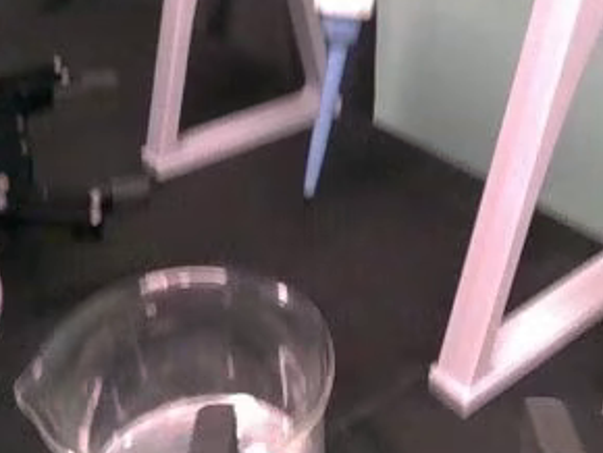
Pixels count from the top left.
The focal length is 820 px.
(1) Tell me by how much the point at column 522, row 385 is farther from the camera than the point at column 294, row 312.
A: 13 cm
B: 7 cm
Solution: A
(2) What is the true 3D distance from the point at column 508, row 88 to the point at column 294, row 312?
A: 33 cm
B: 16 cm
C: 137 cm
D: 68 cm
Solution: D
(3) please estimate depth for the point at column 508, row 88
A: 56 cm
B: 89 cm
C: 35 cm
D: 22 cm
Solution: B
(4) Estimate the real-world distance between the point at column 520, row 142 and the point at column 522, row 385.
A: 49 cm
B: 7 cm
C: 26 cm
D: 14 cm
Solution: D
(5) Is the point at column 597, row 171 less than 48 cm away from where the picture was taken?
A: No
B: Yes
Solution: A
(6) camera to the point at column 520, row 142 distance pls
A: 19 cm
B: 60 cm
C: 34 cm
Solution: C
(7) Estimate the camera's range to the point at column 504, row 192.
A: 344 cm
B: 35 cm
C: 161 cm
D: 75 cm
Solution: B
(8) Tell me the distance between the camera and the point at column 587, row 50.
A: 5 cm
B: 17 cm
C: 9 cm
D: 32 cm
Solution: D
